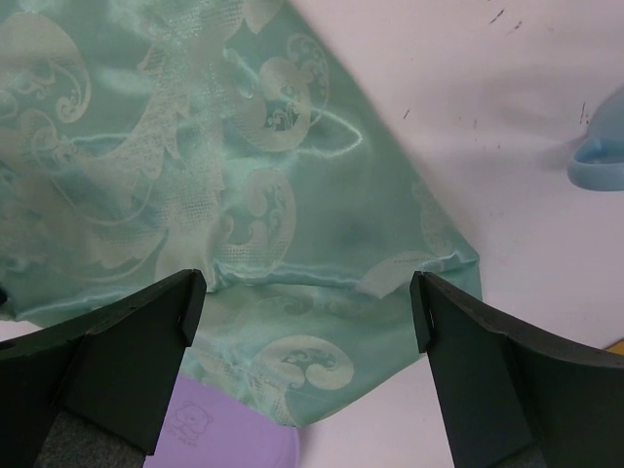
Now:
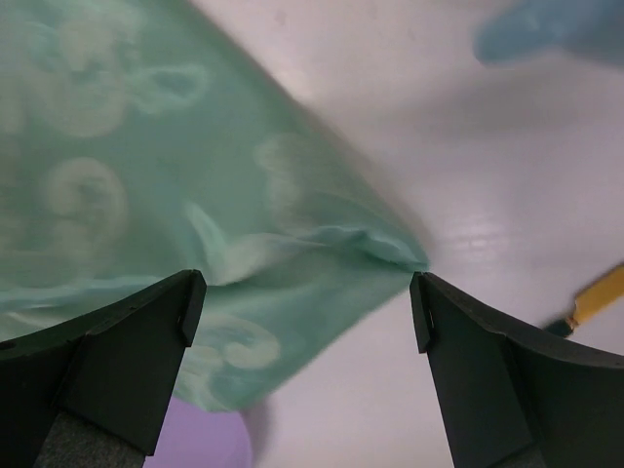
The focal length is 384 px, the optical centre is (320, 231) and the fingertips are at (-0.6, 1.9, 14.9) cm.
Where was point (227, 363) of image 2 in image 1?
[307, 381]
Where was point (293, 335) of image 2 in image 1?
[371, 364]
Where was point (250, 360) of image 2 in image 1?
[327, 381]
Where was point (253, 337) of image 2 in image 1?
[334, 361]
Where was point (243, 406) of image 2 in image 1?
[307, 422]
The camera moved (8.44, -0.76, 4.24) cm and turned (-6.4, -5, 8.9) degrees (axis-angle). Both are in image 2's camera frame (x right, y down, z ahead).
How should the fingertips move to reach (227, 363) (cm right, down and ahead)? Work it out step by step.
Same point in image 1: (307, 381)
Lens distortion: small
Corrected for the turn = (307, 381) rotated by (6.4, 5, -8.9) degrees = (360, 332)
Disparity in x = 360 − 227 = 133 px
Pixels from centre = 360 − 320 = 40 px
Depth = (focal length × move right − pixels from centre × move ahead) / disparity = (384 × 8.44 − 40 × 4.24) / 133 = (3240.96 − 169.6) / 133 = 3071.36 / 133 = 23.1 cm
Right of the camera = (x − centre x) × depth / focal length = (227 − 320) × 23.1 / 384 = -5.6 cm
Down from the camera = (y − centre y) × depth / focal length = (363 − 231) × 23.1 / 384 = 7.9 cm
Offset = (right, down, depth) − fingertips = (-5.6, 7.9, 23.1) − (-0.6, 1.9, 14.9) = (-5.0, 6.0, 8.2) cm
Between the fingers? no
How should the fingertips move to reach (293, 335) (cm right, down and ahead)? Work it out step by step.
Same point in image 1: (371, 364)
Lens distortion: small
Corrected for the turn = (371, 364) rotated by (6.4, 5, -8.9) degrees = (420, 308)
Disparity in x = 420 − 293 = 127 px
Pixels from centre = 420 − 320 = 100 px
Depth = (focal length × move right − pixels from centre × move ahead) / disparity = (384 × 8.44 − 100 × 4.24) / 127 = (3240.96 − 424) / 127 = 2816.96 / 127 = 22.2 cm
Right of the camera = (x − centre x) × depth / focal length = (293 − 320) × 22.2 / 384 = -1.6 cm
Down from the camera = (y − centre y) × depth / focal length = (335 − 231) × 22.2 / 384 = 6.0 cm
Offset = (right, down, depth) − fingertips = (-1.6, 6.0, 22.2) − (-0.6, 1.9, 14.9) = (-1.0, 4.1, 7.3) cm
Between the fingers? no
